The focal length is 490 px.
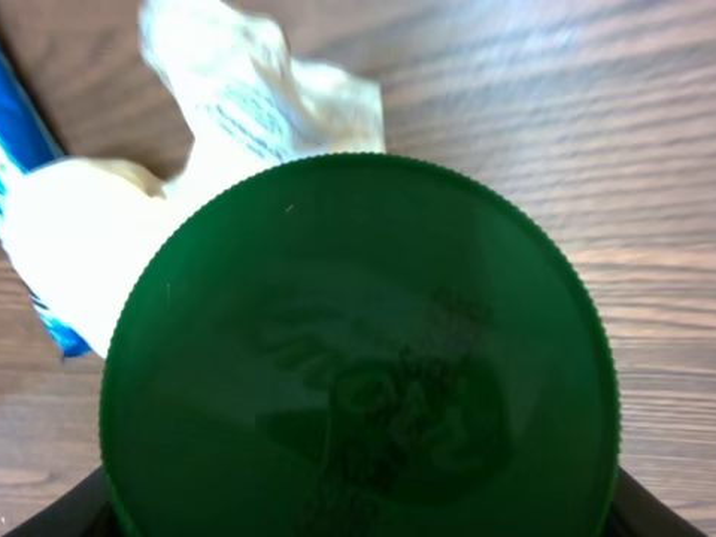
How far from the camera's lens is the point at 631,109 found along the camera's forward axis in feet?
0.758

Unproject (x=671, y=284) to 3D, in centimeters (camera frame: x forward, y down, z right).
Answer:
(25.6, 0.8, 16.6)

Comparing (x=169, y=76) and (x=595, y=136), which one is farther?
(x=595, y=136)

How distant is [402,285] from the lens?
0.211ft

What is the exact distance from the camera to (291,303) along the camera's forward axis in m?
0.064

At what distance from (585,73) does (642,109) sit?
0.032m

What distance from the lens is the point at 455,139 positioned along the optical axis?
0.244m

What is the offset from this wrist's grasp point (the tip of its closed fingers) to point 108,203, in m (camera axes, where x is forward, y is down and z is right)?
(0.118, -0.063, -0.109)

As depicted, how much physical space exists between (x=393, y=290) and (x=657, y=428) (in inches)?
11.58

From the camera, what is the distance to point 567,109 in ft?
0.769

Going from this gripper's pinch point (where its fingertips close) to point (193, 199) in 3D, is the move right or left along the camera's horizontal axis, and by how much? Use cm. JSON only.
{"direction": "left", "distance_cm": 6.9}

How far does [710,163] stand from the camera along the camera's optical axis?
23.5 cm

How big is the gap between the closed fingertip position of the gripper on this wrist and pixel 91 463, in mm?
327

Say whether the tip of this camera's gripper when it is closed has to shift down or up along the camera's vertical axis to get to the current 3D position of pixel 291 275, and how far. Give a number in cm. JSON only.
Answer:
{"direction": "up", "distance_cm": 3.3}

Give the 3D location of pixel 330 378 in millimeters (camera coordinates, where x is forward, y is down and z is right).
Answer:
(62, 14, -4)

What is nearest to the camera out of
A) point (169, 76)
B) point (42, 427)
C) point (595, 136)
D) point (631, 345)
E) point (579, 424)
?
point (579, 424)

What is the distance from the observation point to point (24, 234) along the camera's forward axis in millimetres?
226

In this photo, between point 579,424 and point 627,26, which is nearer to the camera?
point 579,424

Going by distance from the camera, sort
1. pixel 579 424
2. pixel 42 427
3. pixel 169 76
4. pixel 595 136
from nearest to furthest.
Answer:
pixel 579 424, pixel 169 76, pixel 595 136, pixel 42 427

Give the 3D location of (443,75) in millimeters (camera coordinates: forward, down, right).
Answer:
(235, -94, 41)

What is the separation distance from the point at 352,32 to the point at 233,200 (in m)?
0.197

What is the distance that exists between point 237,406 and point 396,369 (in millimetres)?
21

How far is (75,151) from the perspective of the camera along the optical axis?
26.6 centimetres

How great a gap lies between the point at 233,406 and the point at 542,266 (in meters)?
0.045

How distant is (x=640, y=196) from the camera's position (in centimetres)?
24.4
